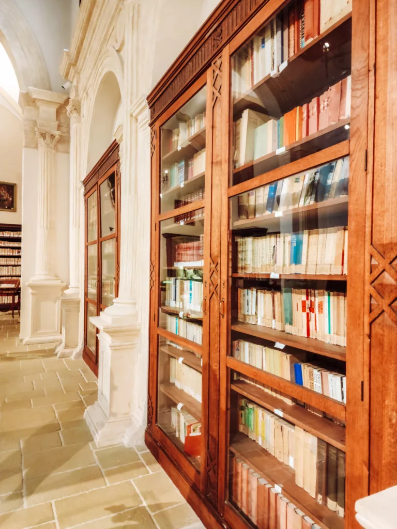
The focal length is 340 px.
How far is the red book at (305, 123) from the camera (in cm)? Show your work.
Edges: (305, 104), (304, 137)
Real size ≈ 14.0 cm
Size in pixels = sqrt((305 - 304)^2 + (137 - 104)^2) = 33 px
Depth = focal length * real size / size in pixels = 340 * 14.0 / 33 = 144.2 cm
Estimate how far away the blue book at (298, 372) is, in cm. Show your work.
Edges: (297, 362), (299, 385)
Real size ≈ 9.2 cm
Size in pixels = sqrt((299 - 297)^2 + (385 - 362)^2) = 23 px
Depth = focal length * real size / size in pixels = 340 * 9.2 / 23 = 136.0 cm
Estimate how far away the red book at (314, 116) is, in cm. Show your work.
Edges: (314, 98), (313, 133)
Real size ≈ 14.4 cm
Size in pixels = sqrt((314 - 313)^2 + (133 - 98)^2) = 35 px
Depth = focal length * real size / size in pixels = 340 * 14.4 / 35 = 139.9 cm
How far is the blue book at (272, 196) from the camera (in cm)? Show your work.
Edges: (274, 183), (269, 213)
Real size ≈ 13.6 cm
Size in pixels = sqrt((274 - 269)^2 + (213 - 183)^2) = 30 px
Depth = focal length * real size / size in pixels = 340 * 13.6 / 30 = 154.1 cm
